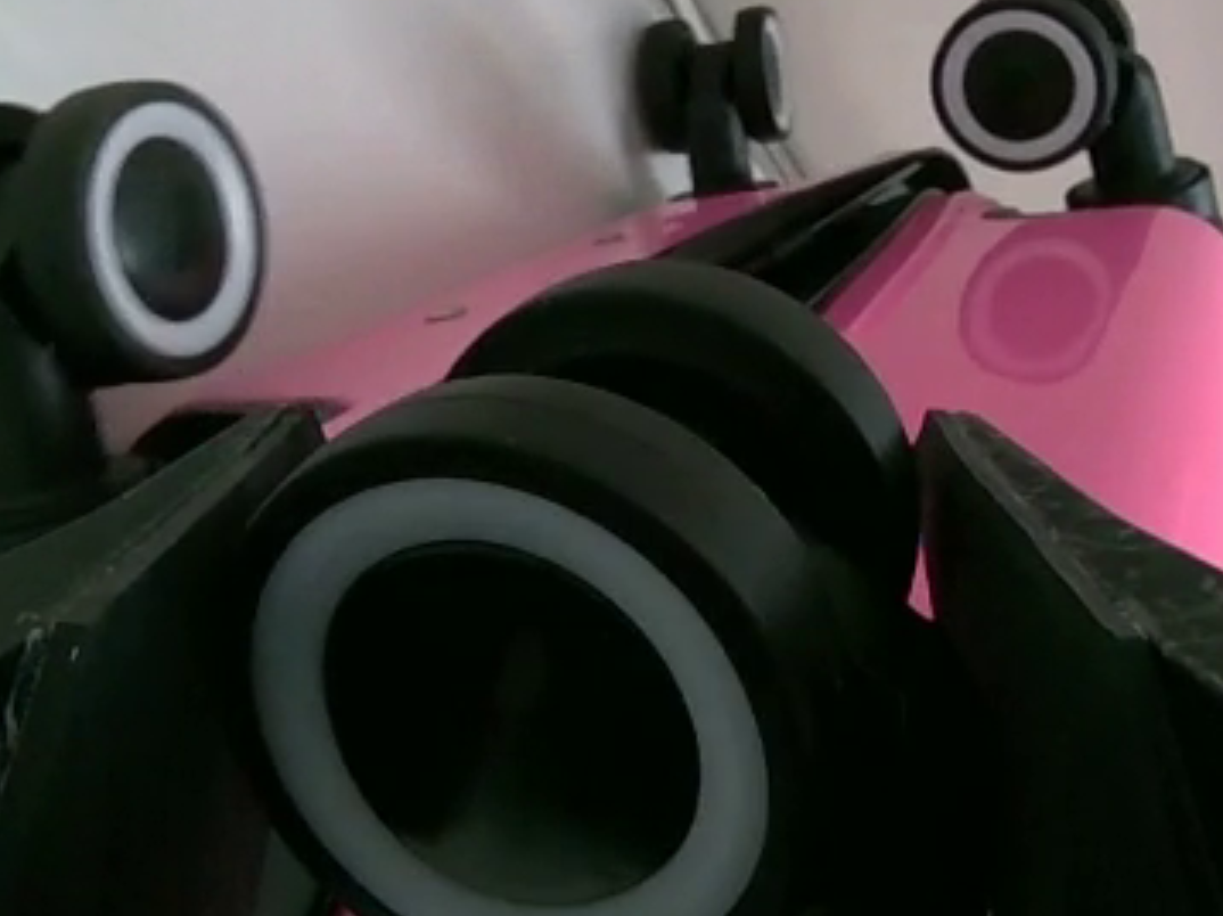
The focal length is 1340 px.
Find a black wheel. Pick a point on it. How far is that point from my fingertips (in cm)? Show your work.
Where the fingertips would meet: at (626, 438), depth ≈ 14.9 cm
Black wheel: at (141, 223), depth ≈ 23.7 cm
Forward = object depth - fingertip depth = 23.7 - 14.9 = 8.8 cm
Right of the fingertips ≈ -9.0 cm
Down from the fingertips ≈ -2.8 cm
Straight-line distance = sqrt(forward^2 + right^2 + down^2) = sqrt(8.8^2 + (-9.0)^2 + (-2.8)^2) = 12.9 cm
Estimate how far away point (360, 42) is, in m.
0.374
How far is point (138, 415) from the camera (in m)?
0.286
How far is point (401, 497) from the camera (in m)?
0.099
